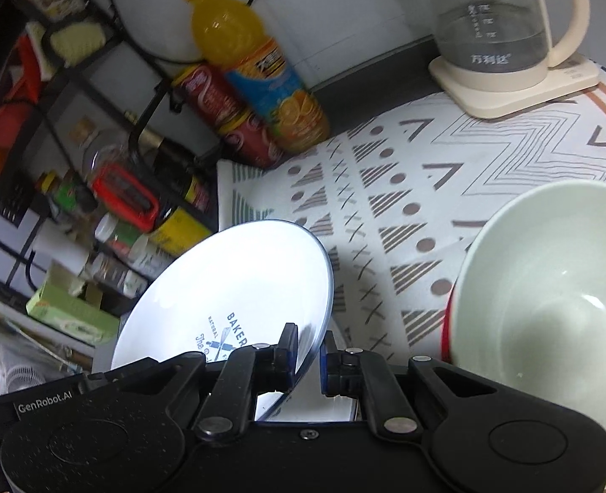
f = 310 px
Q: Tell me which of the spot at pixel x=407, y=44 and the spot at pixel x=360, y=343 is more distant from the lens. Tell me briefly.
A: The spot at pixel x=407, y=44 is more distant.
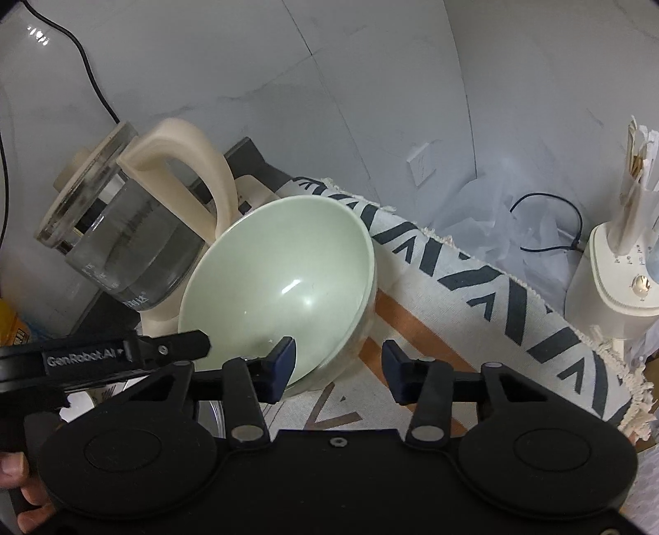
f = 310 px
Q: Tell me which of the spot at pixel x=220, y=303 and the spot at pixel x=236, y=414 is more distant from the lens. Tell me briefly.
A: The spot at pixel x=220, y=303 is more distant.
